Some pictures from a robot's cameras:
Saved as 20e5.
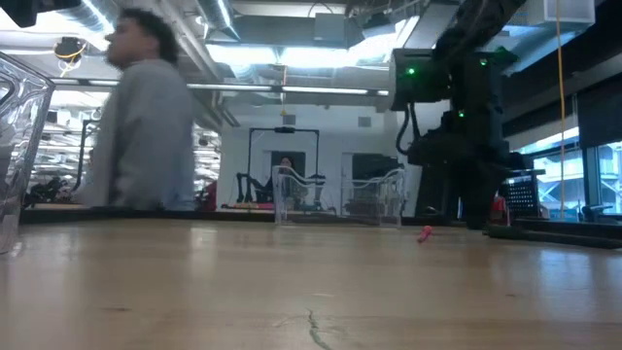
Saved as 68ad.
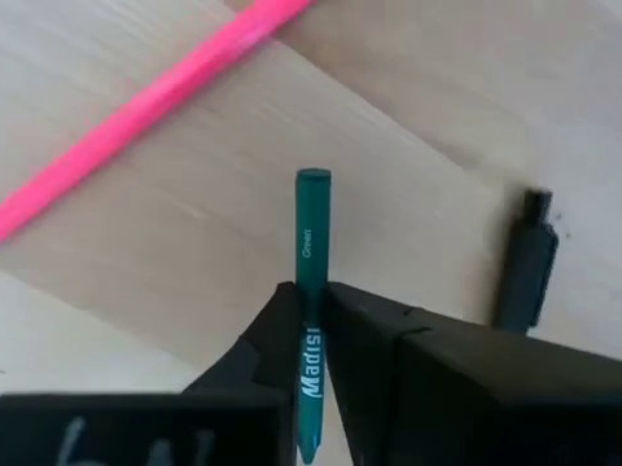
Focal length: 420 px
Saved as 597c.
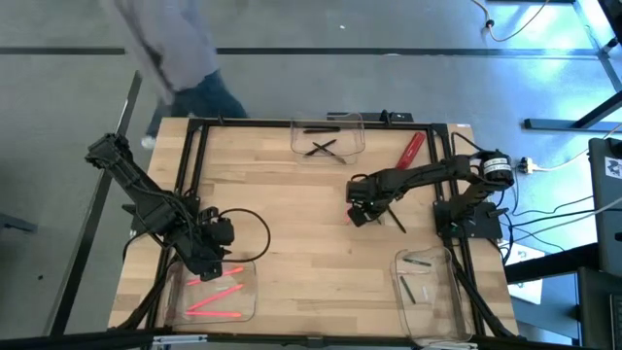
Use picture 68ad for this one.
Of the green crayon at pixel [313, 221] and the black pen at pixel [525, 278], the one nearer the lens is the green crayon.
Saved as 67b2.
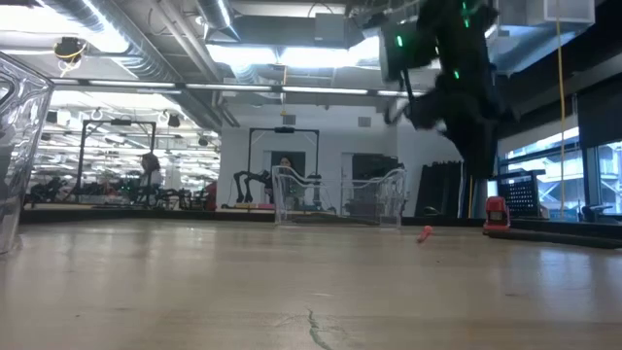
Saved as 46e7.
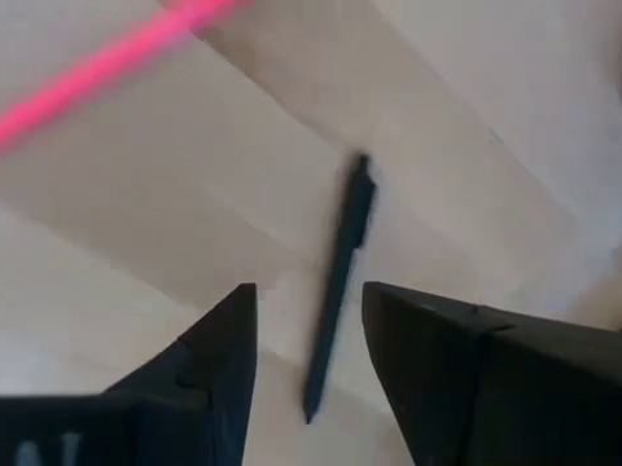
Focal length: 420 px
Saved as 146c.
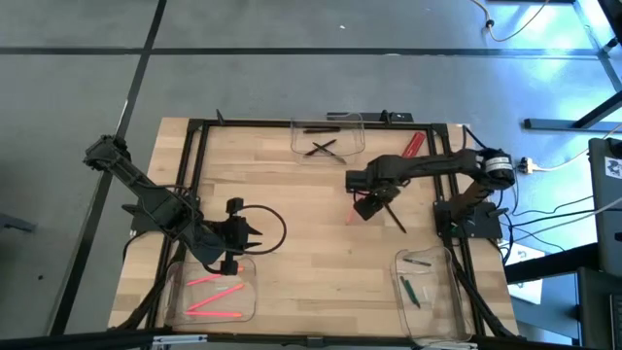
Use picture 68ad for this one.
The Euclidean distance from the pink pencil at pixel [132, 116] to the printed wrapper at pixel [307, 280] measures 6 centimetres.
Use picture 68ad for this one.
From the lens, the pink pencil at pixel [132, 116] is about 10 centimetres away.
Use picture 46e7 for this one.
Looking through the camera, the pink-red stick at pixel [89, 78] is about 15 centimetres away.
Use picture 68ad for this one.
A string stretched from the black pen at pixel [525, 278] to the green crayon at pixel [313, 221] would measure 7 centimetres.
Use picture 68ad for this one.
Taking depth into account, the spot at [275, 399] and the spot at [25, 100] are 11 centimetres apart.
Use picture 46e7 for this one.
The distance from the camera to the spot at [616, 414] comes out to 4 centimetres.
